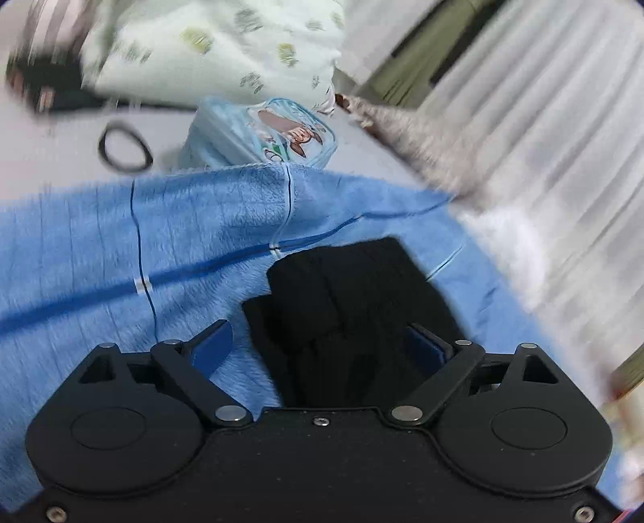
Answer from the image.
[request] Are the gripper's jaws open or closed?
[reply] open
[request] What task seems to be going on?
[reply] The gripper seems to be handling or folding a piece of black cloth on a bed.
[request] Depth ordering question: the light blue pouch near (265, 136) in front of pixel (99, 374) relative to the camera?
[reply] Nope.
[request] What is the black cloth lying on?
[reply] a blue blanket or towel
